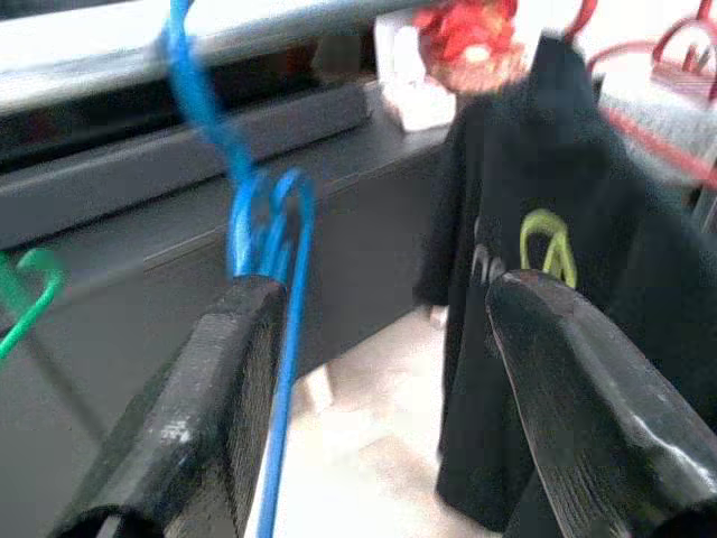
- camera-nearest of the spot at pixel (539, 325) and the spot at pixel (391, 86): the spot at pixel (539, 325)
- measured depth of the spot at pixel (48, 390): 0.543m
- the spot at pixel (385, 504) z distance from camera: 0.836m
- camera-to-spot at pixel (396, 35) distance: 0.918m
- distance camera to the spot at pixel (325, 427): 0.958m
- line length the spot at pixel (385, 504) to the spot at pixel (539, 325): 0.871m
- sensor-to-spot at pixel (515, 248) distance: 0.380m
